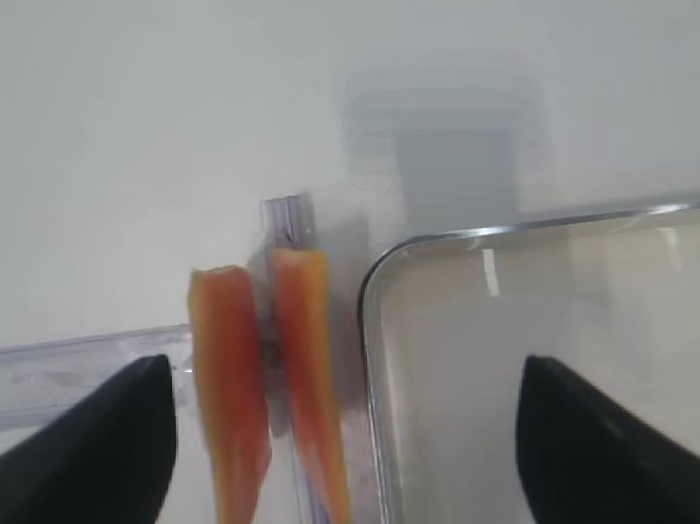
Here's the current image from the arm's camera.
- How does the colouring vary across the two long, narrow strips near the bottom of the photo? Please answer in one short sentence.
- The strips are reddish-orange with lighter, yellowish-orange edges.
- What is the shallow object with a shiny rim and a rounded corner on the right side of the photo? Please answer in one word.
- Tray
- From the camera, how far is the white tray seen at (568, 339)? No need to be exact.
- 28 centimetres.
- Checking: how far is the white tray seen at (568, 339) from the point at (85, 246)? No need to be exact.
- 21 centimetres.
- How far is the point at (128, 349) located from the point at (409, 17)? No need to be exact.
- 19 centimetres.
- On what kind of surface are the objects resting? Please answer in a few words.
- A plain white surface
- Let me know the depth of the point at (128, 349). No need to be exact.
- 27 centimetres.
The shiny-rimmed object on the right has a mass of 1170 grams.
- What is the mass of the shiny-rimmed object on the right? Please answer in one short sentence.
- Its mass is 1170 grams.
